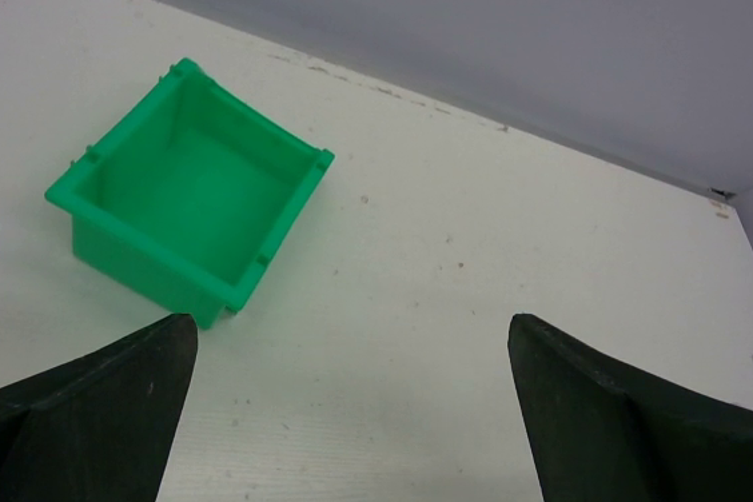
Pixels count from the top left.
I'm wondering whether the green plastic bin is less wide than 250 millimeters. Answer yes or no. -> yes
